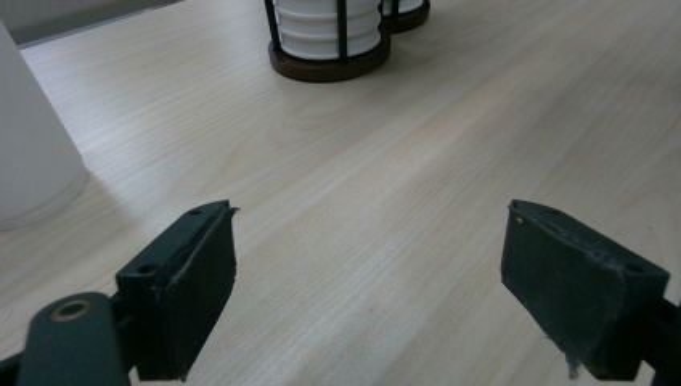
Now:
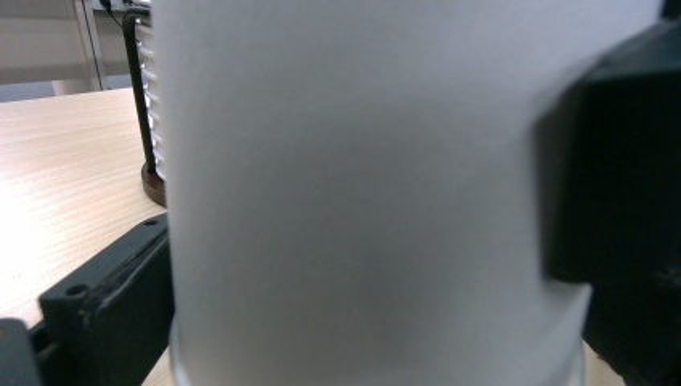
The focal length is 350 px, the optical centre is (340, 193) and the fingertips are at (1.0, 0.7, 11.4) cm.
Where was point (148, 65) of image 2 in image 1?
out of view
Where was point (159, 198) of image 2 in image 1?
[290, 71]
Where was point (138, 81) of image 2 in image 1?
out of view
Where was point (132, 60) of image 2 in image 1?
out of view
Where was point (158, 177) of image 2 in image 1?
[284, 53]
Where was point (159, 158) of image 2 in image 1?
[284, 33]
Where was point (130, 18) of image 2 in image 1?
out of view
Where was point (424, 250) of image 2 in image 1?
out of view
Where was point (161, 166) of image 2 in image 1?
[286, 41]
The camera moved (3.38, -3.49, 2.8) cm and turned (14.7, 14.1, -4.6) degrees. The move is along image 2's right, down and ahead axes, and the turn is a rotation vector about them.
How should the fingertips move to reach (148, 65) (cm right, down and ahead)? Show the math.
Same point in image 1: out of view, so can't triangulate
Depth by eye ≈ 21.9 cm
Right of the camera ≈ -12.2 cm
Down from the camera ≈ -8.1 cm
From the fingertips = (right, down, depth) − fingertips = (-12.2, -8.1, 21.9) − (1.0, 0.7, 11.4) = (-13.2, -8.8, 10.5) cm
Between the fingers? no
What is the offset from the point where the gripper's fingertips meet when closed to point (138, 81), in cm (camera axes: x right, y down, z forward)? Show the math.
Same point in image 1: out of view, so can't triangulate
Depth by eye ≈ 23.1 cm
Right of the camera ≈ -13.5 cm
Down from the camera ≈ -7.5 cm
From the fingertips = (right, down, depth) − fingertips = (-13.5, -7.5, 23.1) − (1.0, 0.7, 11.4) = (-14.5, -8.2, 11.7) cm
Between the fingers? no
